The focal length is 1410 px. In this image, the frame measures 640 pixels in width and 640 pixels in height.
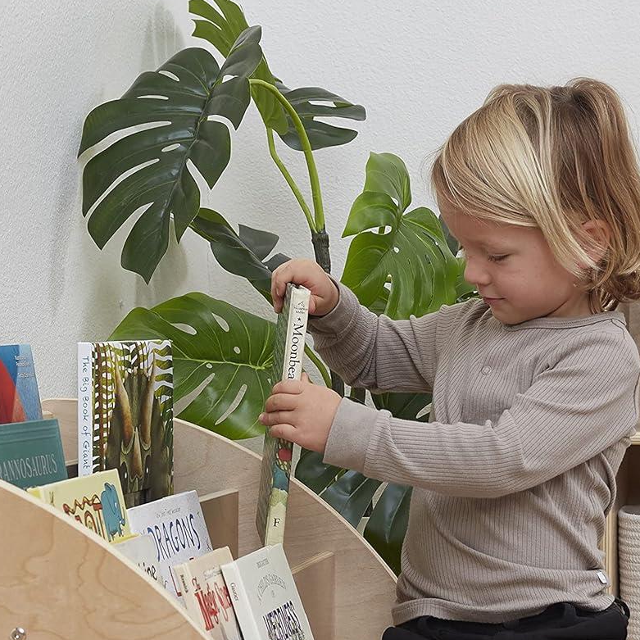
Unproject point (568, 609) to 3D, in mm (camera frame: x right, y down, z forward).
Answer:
(247, 287, 1389)

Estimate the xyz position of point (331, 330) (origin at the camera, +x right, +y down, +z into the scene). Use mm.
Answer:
(13, 12, 1580)

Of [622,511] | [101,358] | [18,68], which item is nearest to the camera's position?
[101,358]

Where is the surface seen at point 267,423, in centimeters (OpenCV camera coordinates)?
(-5, 10, 135)

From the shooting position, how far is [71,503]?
3.76 ft

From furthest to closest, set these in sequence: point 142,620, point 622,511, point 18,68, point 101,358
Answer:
point 622,511 > point 18,68 > point 101,358 > point 142,620

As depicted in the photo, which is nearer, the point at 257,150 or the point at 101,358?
the point at 101,358

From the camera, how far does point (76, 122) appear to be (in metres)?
1.75

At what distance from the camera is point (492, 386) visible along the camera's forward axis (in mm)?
1451

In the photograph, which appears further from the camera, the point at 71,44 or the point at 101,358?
the point at 71,44

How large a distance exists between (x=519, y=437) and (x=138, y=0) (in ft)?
3.13

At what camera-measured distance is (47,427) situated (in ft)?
4.17

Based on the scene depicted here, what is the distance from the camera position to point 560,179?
1449 mm

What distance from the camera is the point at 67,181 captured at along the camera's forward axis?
1716 millimetres

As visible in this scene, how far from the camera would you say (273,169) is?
2.27 meters

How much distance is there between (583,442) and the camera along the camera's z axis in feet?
4.58

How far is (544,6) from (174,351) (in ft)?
2.77

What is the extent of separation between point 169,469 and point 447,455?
311 millimetres

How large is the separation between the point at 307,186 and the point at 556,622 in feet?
3.46

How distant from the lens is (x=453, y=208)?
1.45 m

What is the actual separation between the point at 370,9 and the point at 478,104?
234 mm

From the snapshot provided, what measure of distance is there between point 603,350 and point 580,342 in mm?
24
